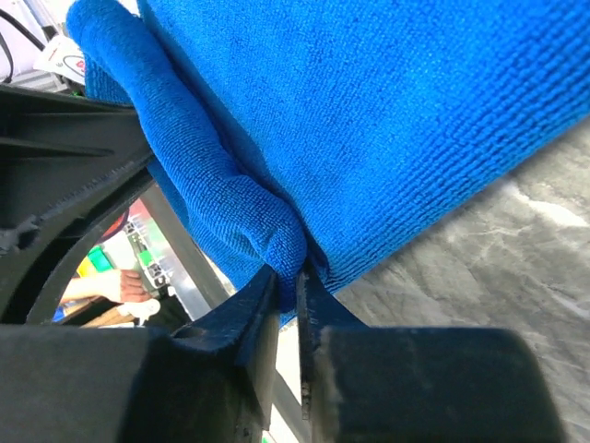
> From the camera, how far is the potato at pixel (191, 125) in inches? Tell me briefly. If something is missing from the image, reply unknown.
unknown
> Where in the image do you see the towel, and how far from the camera (in inches)? If something is missing from the image, reply unknown.
(221, 185), 5.1 inches
> Compute the depth of the spot at pixel (23, 255) in camera coordinates. In inches, please. Tell me briefly.
The depth is 5.4 inches.
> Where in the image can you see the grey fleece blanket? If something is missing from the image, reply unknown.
unknown
